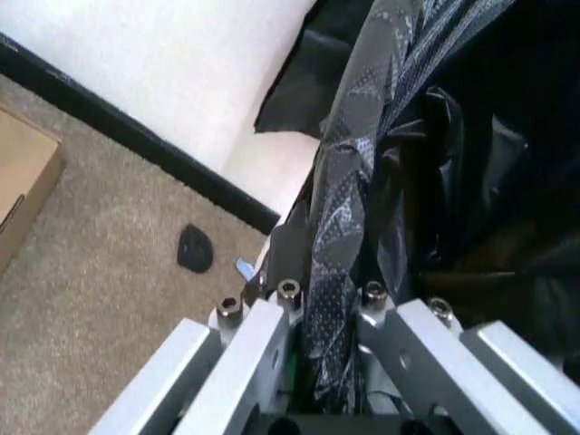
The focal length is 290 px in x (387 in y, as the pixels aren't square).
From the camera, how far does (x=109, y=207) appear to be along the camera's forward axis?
0.428 metres

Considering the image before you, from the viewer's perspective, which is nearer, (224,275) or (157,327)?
(157,327)

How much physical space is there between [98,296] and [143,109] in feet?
0.671

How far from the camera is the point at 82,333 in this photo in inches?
14.05

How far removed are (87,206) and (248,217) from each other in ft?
0.840

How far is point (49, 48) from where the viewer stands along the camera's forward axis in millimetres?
379

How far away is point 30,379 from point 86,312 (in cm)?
7.1

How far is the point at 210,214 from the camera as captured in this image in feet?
1.737

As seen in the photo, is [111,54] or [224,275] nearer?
[111,54]

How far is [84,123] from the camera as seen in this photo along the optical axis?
1.451 feet

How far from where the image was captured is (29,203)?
339 mm

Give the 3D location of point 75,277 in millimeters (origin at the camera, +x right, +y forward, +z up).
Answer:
(-272, 374, -56)

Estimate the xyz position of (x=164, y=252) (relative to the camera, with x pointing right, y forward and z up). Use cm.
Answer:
(-19.2, 45.7, -3.8)

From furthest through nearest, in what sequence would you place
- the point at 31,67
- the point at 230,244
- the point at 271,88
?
the point at 230,244 → the point at 31,67 → the point at 271,88

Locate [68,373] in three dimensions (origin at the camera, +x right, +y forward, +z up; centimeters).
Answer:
(-25.3, 33.6, -13.3)

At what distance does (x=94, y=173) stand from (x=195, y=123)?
0.157 meters

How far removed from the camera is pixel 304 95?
32.6 cm

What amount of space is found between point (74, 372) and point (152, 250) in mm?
152

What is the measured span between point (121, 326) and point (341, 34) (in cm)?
37.6

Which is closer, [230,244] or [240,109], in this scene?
[240,109]

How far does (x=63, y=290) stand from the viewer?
362 millimetres

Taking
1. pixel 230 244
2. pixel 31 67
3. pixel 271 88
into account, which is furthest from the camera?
pixel 230 244

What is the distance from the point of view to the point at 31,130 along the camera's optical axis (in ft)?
1.152
